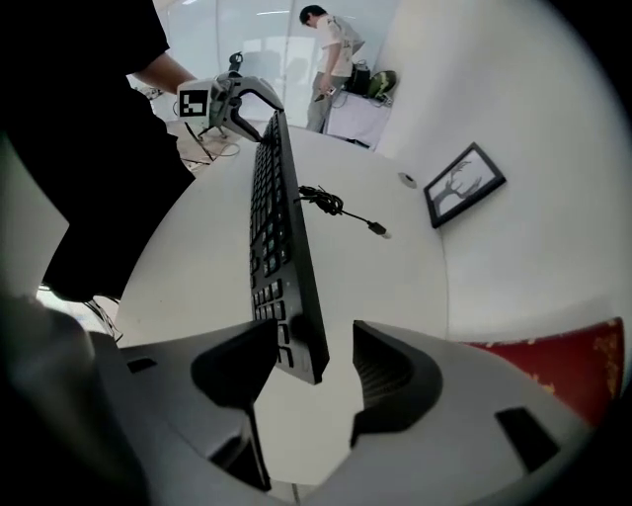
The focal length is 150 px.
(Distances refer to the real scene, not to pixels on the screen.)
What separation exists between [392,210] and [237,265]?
0.327 meters

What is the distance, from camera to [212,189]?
260 mm

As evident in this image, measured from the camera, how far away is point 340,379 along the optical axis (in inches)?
6.46

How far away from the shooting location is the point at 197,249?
0.679 ft

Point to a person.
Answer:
[331, 48]

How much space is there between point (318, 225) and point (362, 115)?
1.612 m

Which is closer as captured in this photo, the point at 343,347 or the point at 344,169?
the point at 343,347

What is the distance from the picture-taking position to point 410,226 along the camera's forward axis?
300 mm

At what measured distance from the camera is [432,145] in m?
0.397

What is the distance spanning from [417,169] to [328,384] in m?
0.716

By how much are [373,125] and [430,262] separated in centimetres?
161.7

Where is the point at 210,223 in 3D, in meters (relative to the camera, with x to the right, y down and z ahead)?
(-0.188, -0.047, 0.229)

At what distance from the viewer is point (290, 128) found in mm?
405

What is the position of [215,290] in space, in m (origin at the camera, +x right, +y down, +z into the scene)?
(-0.148, 0.058, 0.189)

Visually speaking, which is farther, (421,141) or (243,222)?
(421,141)

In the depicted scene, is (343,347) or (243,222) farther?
(243,222)

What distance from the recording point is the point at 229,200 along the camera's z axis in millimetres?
256

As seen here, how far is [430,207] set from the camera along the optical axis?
340 mm
